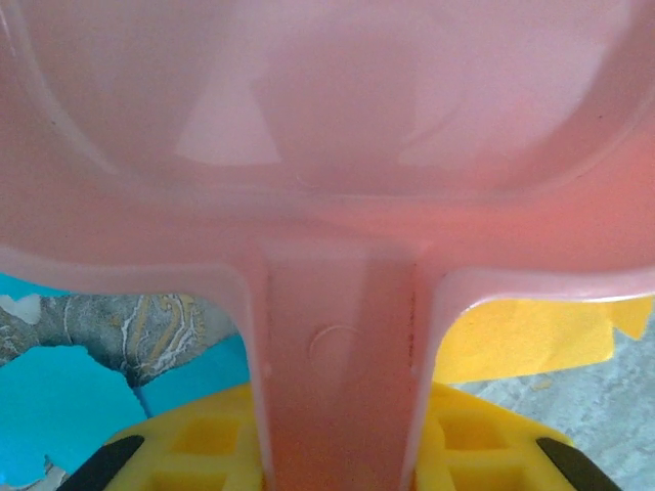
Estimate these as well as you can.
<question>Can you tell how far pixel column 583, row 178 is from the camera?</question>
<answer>74 mm.</answer>
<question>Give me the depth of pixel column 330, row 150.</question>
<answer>79 mm.</answer>
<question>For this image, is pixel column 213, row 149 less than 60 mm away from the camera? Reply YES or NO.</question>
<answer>NO.</answer>
